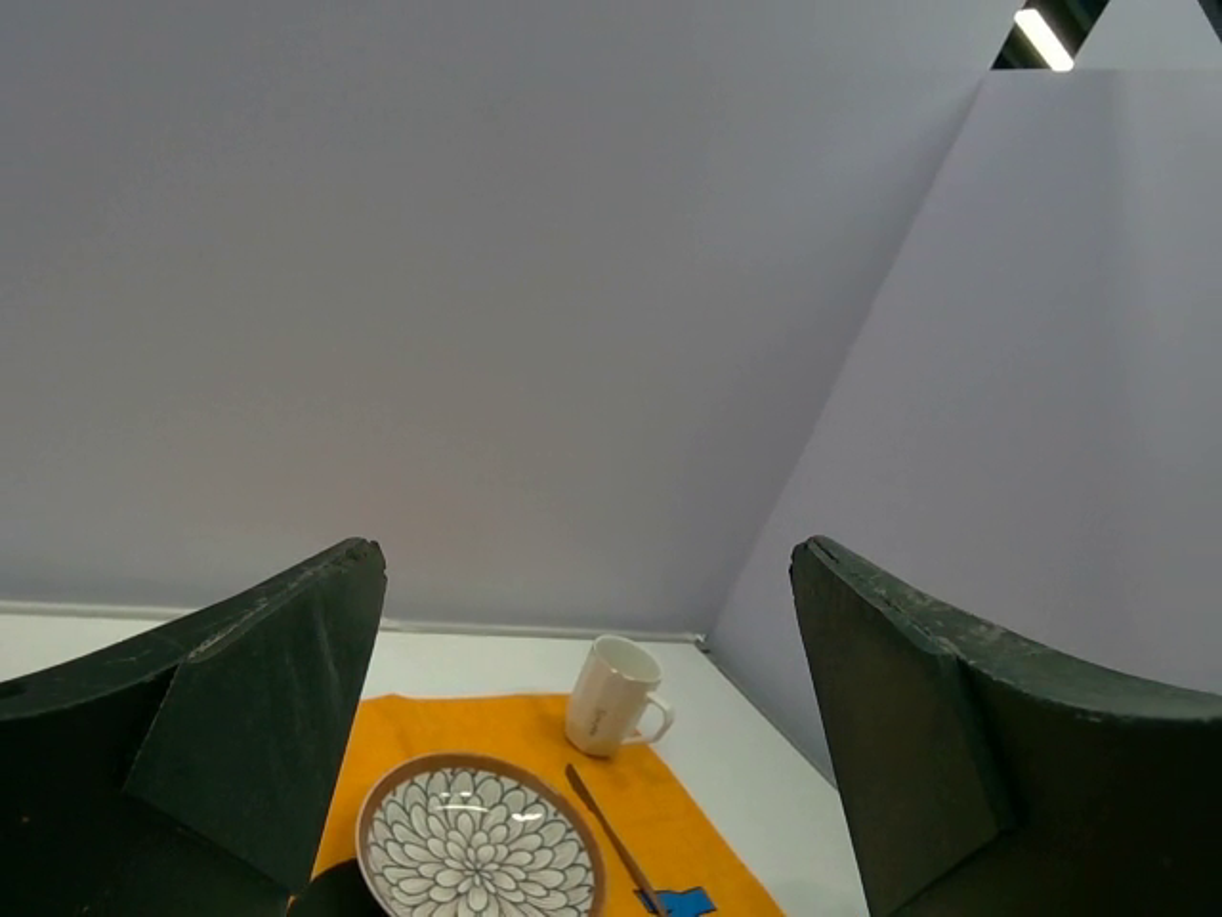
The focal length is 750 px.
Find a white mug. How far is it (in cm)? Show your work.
Pixel: (617, 679)
Opposite edges: (601, 755), (646, 650)
Apparent span = sqrt((646 - 601)**2 + (755 - 650)**2) = 114 px
Physical span ~ 12.2 cm
Distance = focal length * physical span / apparent span = 750 * 12.2 / 114 = 80.3 cm
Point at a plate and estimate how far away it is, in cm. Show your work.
Pixel: (464, 835)
Opposite edges: (358, 834), (590, 834)
Apparent span = 590 - 358 = 232 px
Physical span ~ 19.9 cm
Distance = focal length * physical span / apparent span = 750 * 19.9 / 232 = 64.3 cm
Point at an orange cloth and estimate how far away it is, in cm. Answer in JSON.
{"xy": [680, 851], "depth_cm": 72.5}
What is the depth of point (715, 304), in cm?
94.1
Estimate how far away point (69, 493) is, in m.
0.673
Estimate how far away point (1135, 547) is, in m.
0.781
